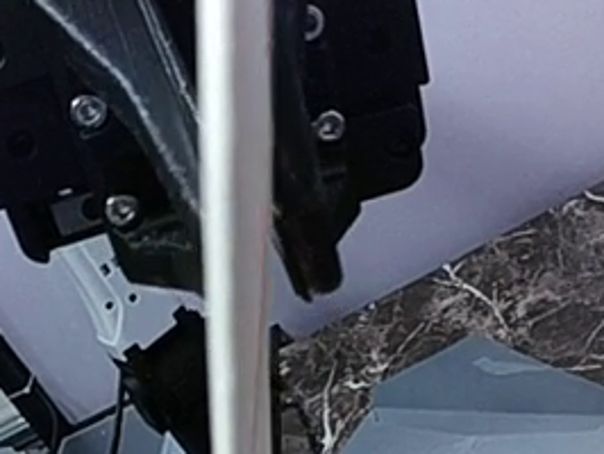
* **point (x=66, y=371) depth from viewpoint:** 0.852 m
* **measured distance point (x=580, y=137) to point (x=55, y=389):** 0.648 m
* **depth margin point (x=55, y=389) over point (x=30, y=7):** 0.718 m
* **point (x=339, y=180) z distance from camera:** 0.162 m
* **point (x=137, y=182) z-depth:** 0.160 m
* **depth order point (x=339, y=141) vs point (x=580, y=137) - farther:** point (x=580, y=137)
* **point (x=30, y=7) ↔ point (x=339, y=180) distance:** 0.071 m
